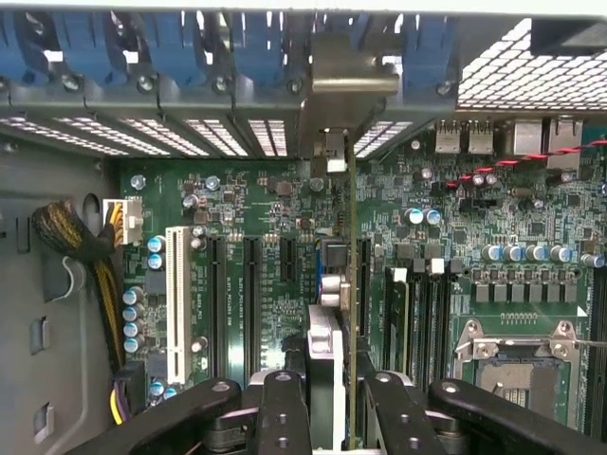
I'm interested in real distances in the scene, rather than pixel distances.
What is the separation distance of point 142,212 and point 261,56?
14.8 centimetres

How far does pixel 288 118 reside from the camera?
115 millimetres

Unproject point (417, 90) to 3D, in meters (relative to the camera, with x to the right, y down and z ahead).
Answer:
(0.032, -0.039, 0.103)

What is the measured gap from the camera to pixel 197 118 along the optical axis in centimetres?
11.3

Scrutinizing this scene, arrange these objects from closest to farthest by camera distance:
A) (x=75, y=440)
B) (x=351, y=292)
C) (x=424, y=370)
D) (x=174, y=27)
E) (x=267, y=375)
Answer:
1. (x=174, y=27)
2. (x=267, y=375)
3. (x=351, y=292)
4. (x=75, y=440)
5. (x=424, y=370)

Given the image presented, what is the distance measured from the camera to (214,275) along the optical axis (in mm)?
212

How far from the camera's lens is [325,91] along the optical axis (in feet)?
0.316

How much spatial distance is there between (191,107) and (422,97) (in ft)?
0.212

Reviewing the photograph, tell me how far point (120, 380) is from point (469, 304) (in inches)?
7.82

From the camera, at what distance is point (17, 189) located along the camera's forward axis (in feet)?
0.465

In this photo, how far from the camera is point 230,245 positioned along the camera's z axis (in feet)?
0.699

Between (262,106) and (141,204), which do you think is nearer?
(262,106)

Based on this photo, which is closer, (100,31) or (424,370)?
(100,31)

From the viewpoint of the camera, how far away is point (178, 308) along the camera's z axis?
0.203 m

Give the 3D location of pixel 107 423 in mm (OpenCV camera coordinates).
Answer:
(-110, 108, 208)

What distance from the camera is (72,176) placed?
176mm

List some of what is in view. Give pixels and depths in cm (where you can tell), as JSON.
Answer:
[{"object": "motherboard", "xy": [237, 209], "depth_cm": 21.2}, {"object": "gpu", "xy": [343, 284]}]

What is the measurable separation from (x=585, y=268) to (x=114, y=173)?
0.918ft
